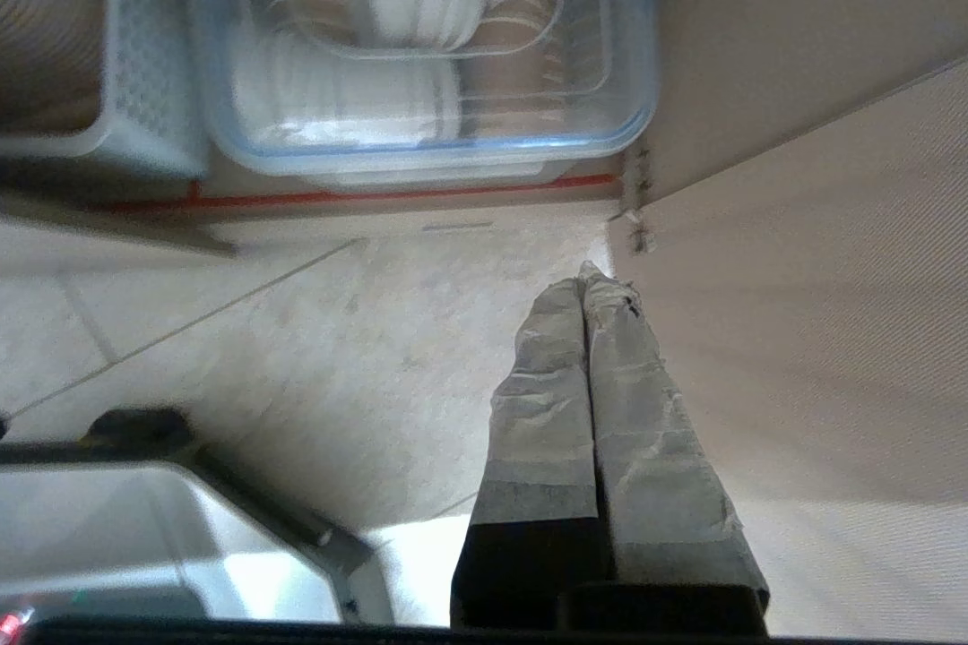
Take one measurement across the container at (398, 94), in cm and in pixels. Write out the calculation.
Actual size ~ 30.7 cm
Endpoints: (203, 94), (656, 94)
Apparent size = 656 - 203 = 453 px
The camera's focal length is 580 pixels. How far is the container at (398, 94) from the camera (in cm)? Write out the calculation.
Distance = focal length * actual size / apparent size = 580 * 30.7 / 453 = 39.3 cm
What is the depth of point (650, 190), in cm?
50.6
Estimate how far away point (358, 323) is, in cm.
69.0
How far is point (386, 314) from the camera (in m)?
0.694
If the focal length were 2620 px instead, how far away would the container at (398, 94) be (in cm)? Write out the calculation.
Distance = focal length * actual size / apparent size = 2620 * 30.7 / 453 = 177.6 cm
